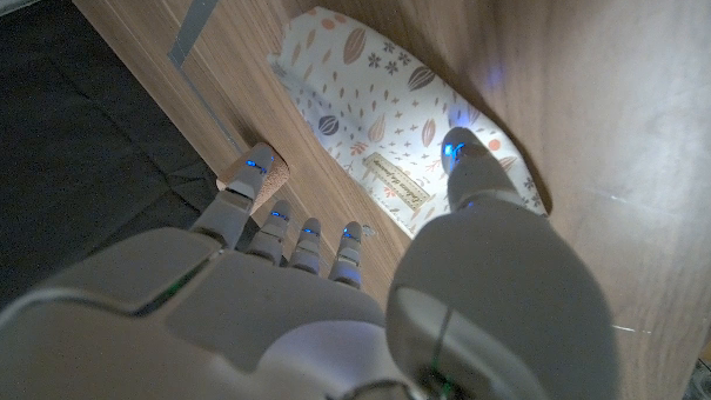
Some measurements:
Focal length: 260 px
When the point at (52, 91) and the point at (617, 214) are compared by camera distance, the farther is the point at (52, 91).
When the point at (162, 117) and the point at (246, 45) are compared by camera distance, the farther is the point at (162, 117).
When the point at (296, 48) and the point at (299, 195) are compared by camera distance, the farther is the point at (299, 195).
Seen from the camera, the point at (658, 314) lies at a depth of 6.4 inches.
